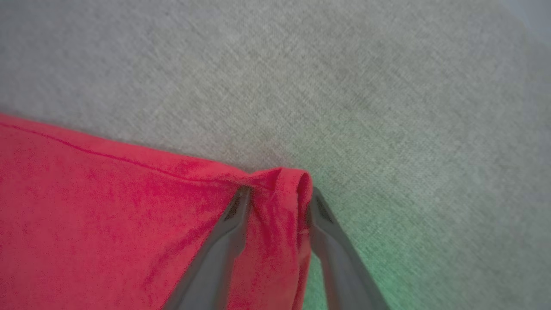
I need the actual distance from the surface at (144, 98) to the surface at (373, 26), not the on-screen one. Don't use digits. Thirteen centimetres
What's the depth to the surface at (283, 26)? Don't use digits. Eleven centimetres
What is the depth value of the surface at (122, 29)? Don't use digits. Ten centimetres
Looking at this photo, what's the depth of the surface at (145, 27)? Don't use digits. Eleven centimetres
